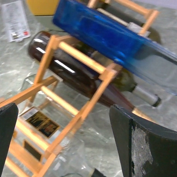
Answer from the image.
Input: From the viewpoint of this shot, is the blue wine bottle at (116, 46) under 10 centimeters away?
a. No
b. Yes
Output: a
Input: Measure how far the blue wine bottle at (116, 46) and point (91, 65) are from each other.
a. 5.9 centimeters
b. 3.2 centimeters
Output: a
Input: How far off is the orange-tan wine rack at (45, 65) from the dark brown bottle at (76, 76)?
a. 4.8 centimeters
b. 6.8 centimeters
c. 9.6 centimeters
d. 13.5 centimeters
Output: b
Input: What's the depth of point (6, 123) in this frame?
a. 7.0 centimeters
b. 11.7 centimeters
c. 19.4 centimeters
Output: b
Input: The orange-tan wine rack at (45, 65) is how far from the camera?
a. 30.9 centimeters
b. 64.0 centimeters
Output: a
